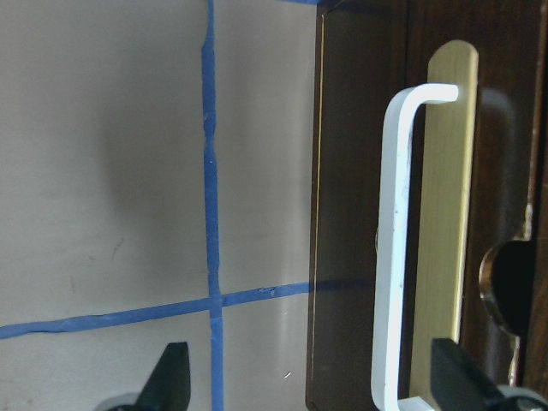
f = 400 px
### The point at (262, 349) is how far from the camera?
13.4 in

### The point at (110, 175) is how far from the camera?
10.9 in

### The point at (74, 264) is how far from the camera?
10.8 in

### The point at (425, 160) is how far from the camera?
7.6 in

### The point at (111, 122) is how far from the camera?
10.8 in

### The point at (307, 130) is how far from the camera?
13.1 in

